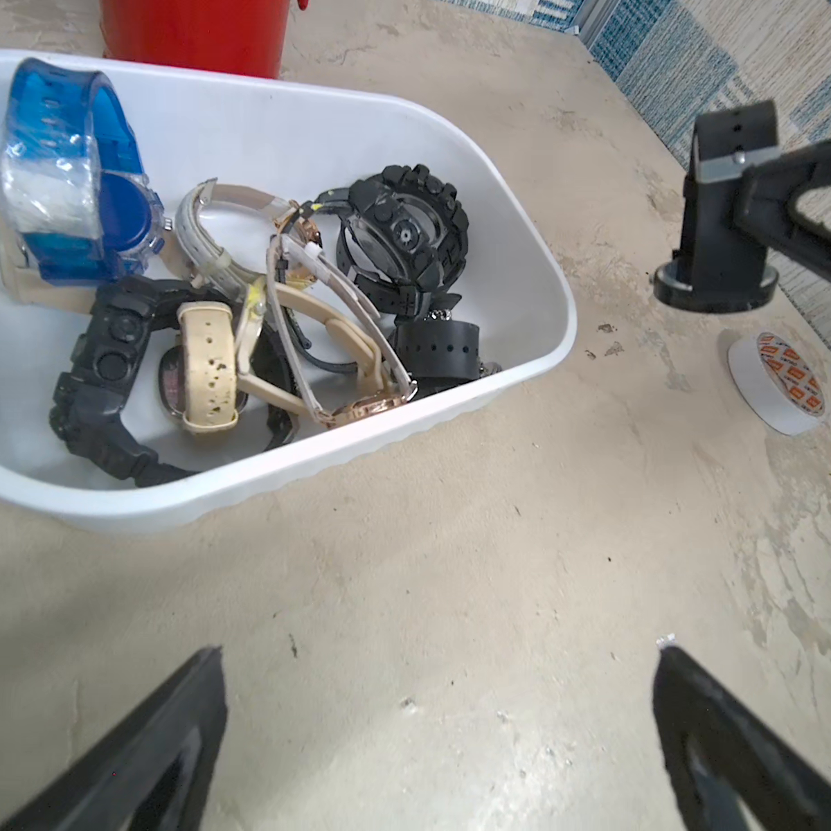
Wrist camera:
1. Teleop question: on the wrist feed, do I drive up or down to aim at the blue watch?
Up
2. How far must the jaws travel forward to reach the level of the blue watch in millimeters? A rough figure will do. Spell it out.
Eighty-three millimetres
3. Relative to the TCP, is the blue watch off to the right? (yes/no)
No
